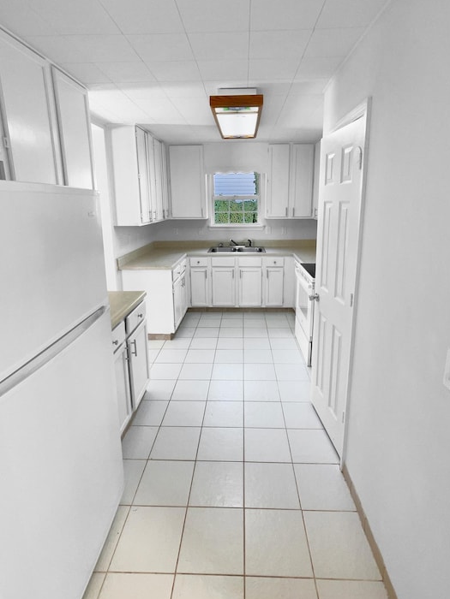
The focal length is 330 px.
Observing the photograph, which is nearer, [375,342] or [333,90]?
[375,342]

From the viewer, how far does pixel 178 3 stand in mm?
1344

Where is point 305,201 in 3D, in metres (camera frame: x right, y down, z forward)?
(1.17, -1.42, 4.72)

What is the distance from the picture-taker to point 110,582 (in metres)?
1.54

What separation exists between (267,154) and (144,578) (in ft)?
15.6

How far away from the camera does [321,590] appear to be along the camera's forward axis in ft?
4.85

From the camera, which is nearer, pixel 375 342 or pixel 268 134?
pixel 375 342

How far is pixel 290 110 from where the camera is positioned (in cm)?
298

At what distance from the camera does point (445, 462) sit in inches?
40.5

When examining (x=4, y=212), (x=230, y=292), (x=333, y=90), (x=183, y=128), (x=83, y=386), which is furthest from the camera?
(x=230, y=292)

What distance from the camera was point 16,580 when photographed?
0.99 meters

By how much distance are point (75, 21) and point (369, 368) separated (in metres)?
2.14

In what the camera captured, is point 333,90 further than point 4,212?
Yes

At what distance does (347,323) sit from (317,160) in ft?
11.1

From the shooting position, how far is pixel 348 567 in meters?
1.56

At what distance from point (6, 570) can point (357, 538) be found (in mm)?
1515

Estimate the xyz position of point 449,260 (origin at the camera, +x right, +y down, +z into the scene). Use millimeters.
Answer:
(677, -119, 983)

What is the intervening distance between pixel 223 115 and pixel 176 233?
2874 millimetres

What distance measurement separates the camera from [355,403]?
73.7 inches

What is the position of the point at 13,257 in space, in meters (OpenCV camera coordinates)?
(-0.60, -0.12, 0.96)

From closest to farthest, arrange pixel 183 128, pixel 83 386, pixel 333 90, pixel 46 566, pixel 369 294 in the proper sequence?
pixel 46 566, pixel 83 386, pixel 369 294, pixel 333 90, pixel 183 128

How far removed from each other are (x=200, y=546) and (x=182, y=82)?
277 centimetres

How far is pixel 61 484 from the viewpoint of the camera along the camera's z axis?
3.99ft
